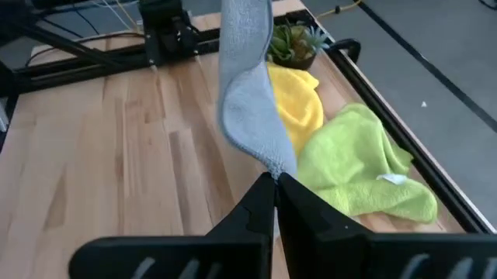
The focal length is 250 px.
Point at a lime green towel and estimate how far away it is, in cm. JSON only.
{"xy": [349, 156], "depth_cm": 44.0}
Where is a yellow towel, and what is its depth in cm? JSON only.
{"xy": [299, 105], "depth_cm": 48.6}
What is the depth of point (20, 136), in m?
0.495
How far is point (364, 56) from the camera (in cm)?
194.4
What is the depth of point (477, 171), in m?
1.379
